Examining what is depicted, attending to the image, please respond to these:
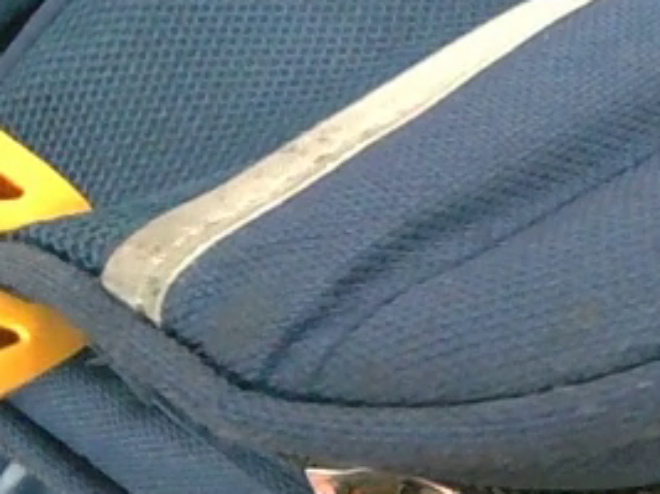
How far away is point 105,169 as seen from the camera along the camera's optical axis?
15.9cm

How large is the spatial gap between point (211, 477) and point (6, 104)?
7.4 cm

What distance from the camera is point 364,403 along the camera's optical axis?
82 millimetres

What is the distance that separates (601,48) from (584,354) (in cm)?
3.3

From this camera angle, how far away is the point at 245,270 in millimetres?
86

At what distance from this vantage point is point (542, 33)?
99 mm

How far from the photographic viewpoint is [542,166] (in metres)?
0.089

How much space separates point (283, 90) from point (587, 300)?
0.089 meters

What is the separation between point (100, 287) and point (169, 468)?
43 mm

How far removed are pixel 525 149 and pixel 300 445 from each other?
0.034m

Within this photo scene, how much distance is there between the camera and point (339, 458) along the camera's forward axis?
83 millimetres

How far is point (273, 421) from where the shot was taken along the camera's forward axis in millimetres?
82

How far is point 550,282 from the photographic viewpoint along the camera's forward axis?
8.4 centimetres

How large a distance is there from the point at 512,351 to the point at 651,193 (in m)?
0.021

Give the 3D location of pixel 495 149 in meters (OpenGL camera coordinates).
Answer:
(0.015, 0.009, -0.089)

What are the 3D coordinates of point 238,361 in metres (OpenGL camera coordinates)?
(-0.008, -0.010, -0.083)

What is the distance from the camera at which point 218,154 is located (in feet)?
0.522

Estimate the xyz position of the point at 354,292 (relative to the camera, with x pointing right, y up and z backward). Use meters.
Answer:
(0.002, -0.004, -0.084)
